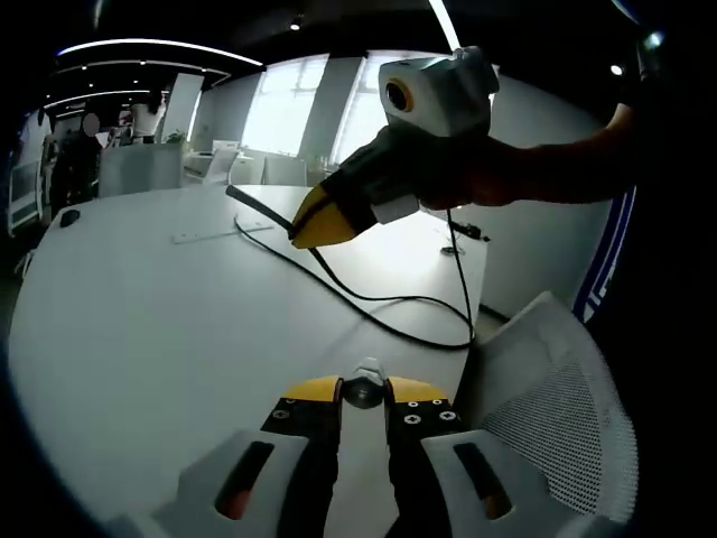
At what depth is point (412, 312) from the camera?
449 millimetres

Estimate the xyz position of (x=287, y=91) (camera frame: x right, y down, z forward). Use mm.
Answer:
(-1349, -3234, 3189)

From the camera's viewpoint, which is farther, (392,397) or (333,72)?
(333,72)

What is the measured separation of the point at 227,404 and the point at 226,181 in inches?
114.54

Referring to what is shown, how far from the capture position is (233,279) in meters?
0.37

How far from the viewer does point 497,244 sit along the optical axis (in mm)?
2139

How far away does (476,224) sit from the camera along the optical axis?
221.7 centimetres

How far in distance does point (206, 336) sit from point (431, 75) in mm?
341

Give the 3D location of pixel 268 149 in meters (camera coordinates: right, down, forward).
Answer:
(-1.701, -2.204, 3.635)

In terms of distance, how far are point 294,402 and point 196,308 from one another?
0.29 m

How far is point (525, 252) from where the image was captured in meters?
1.99

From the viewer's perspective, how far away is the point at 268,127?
3.55m

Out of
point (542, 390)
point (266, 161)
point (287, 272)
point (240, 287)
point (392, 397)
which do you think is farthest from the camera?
point (266, 161)

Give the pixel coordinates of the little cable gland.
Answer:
[366, 385]

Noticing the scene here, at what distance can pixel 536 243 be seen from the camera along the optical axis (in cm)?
190.5

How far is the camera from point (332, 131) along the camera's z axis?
289.8cm

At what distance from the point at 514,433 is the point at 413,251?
0.69 metres

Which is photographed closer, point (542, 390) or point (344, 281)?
point (542, 390)
